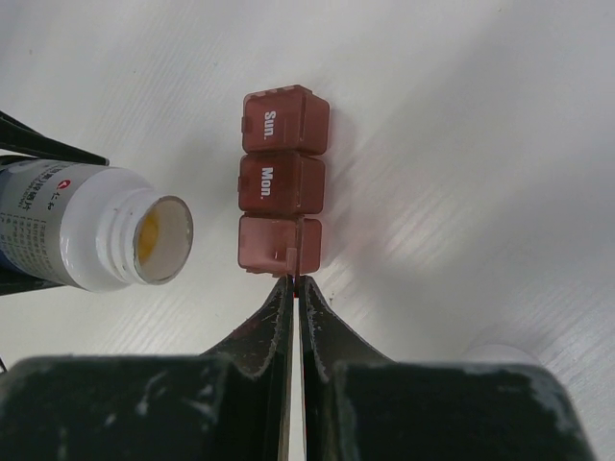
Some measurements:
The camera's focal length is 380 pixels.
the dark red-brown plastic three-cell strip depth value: 0.166 m
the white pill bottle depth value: 0.128 m
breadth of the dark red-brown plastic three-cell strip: 0.040 m
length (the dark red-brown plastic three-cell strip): 0.083 m
